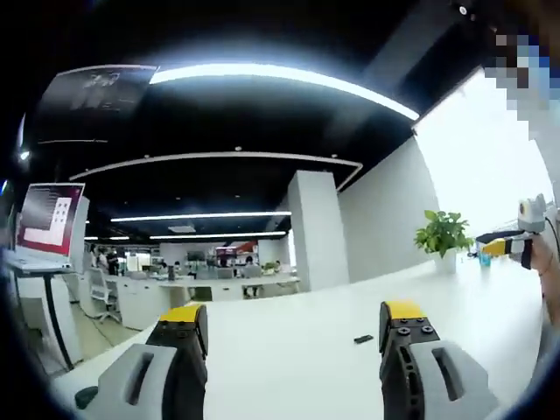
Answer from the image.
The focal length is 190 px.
Which is nearer to the camera, would you say: the spot at pixel (444,235) or the spot at pixel (343,108)?
spot at pixel (444,235)
What's the z-distance of the spot at pixel (342,219) from the camera? Report lengths in m.
3.66
Depth of the long ceiling light strip seen at (280,73) from the viewer? Report lengths in m.
1.23
Using depth, how far is the long ceiling light strip seen at (280,73) from the spot at pixel (444,235)? Report lengths in m.
1.67
When you look at this picture and think about how far things are from the camera, which would you say is nearer, the spot at pixel (162,291) or the spot at pixel (227,274)?
spot at pixel (162,291)
